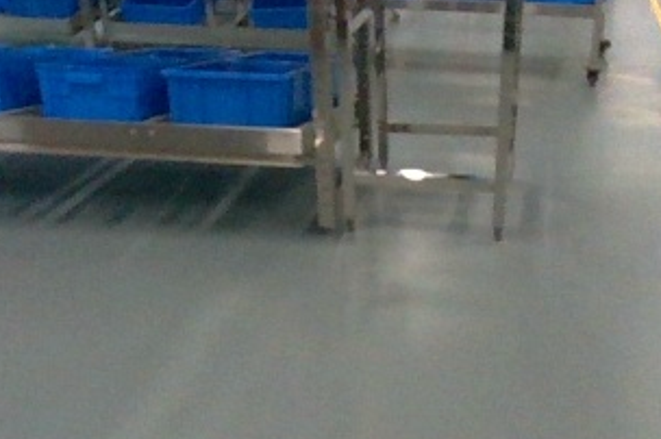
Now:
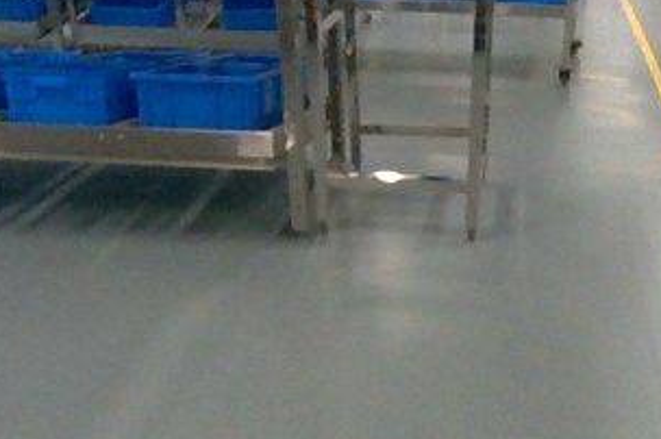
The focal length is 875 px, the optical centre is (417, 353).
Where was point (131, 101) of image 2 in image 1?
[162, 97]
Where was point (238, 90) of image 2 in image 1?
[268, 87]
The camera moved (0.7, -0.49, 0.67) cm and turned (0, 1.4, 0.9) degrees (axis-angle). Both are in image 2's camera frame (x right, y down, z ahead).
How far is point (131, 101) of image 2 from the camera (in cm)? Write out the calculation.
In image 1: (162, 97)
Lens distortion: small
Without the rotation = (162, 97) rotated by (0, -1.4, -0.9) degrees = (135, 99)
Disparity in x = 135 − 131 = 4 px, too small to triangulate
Depth by eye ≈ 260.6 cm
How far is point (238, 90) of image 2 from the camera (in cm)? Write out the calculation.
In image 1: (268, 87)
Lens distortion: small
Without the rotation = (268, 87) rotated by (0, -1.4, -0.9) degrees = (242, 88)
Disparity in x = 242 − 238 = 4 px, too small to triangulate
Depth by eye ≈ 236.0 cm
